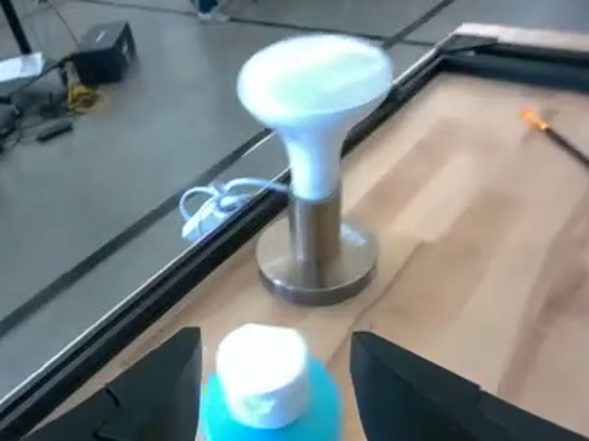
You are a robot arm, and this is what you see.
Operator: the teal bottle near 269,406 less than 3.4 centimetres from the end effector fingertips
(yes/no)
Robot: yes
